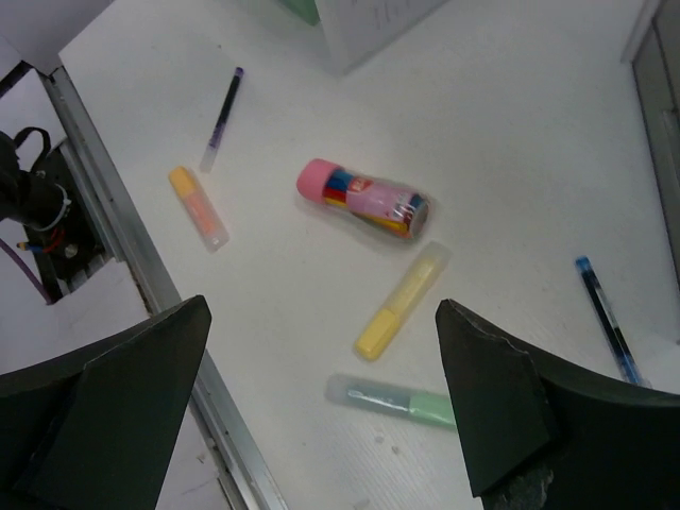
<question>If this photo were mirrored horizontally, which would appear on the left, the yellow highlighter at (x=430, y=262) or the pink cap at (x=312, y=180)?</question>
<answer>The yellow highlighter.</answer>
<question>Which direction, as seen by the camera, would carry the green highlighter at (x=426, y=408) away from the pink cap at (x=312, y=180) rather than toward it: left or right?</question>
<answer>Right.</answer>
